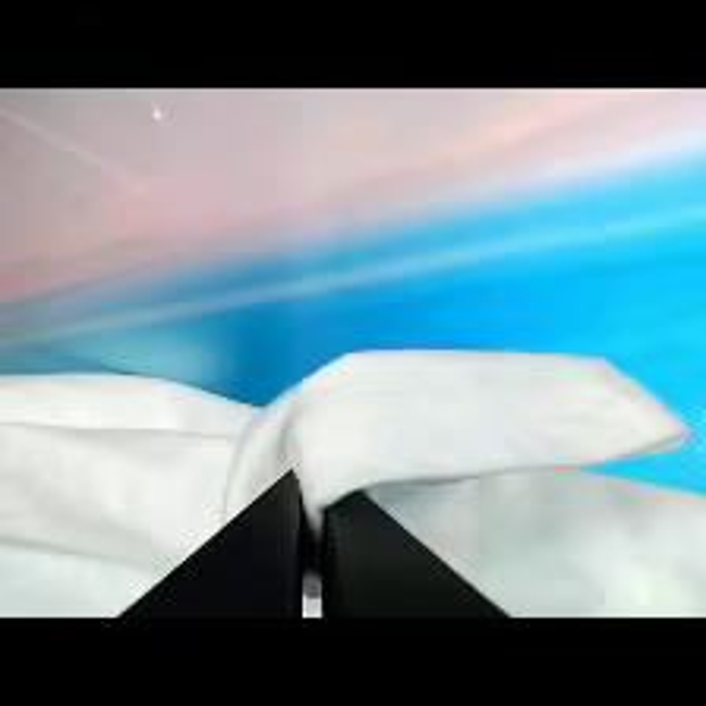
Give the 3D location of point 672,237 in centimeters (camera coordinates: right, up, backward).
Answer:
(15.0, 6.3, -29.8)

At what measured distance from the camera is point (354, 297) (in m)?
0.382

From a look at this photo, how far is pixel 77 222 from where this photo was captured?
0.544 metres

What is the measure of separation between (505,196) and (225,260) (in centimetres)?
17.7

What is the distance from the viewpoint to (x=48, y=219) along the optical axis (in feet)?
1.858

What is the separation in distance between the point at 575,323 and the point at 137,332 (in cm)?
28.1

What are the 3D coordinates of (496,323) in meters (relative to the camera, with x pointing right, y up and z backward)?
(0.087, 0.032, -0.332)

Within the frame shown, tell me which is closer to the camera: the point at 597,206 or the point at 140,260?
the point at 597,206

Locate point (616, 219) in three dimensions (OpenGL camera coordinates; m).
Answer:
(0.134, 0.075, -0.313)

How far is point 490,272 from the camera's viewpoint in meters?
0.341

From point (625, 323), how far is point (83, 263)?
0.379 metres

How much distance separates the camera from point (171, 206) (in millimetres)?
487

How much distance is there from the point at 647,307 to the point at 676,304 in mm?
10

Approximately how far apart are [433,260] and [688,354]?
12.7 centimetres

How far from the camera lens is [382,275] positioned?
14.77 inches

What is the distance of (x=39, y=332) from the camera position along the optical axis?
538mm

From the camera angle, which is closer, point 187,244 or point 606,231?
point 606,231

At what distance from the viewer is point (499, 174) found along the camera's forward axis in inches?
13.79

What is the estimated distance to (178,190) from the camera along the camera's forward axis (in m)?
0.487

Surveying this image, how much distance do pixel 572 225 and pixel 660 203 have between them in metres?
0.036

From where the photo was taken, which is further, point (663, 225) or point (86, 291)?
point (86, 291)
